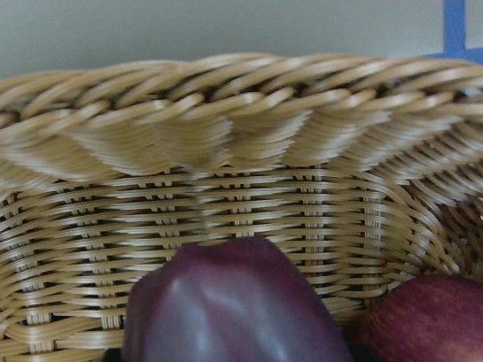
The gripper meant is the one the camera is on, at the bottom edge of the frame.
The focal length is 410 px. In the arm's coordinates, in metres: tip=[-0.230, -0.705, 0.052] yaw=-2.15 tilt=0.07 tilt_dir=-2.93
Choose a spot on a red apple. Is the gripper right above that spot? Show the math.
Red apple: at (426, 329)
Where the gripper would land: (235, 360)
Gap right in the picture ≈ 0.072 m
Gap up in the picture ≈ 0.012 m
Picture right, in the arm's axes = (cos(yaw), sin(yaw)) = (cos(-2.15), sin(-2.15)) = (-0.547, -0.837)
Picture up, in the arm's axes = (-sin(yaw), cos(yaw)) = (0.837, -0.547)
Move = gap right · picture right + gap up · picture up = 0.072 · (-0.547, -0.837) + 0.012 · (0.837, -0.547) = (-0.029, -0.067) m
Target = tip + move = (-0.230, -0.705) + (-0.029, -0.067) = (-0.259, -0.772) m
Length of the move = √((-0.029)² + (-0.067)²) = 0.073 m
Lined up (within 0.02 m)? 0.073 ≥ 0.02, so no
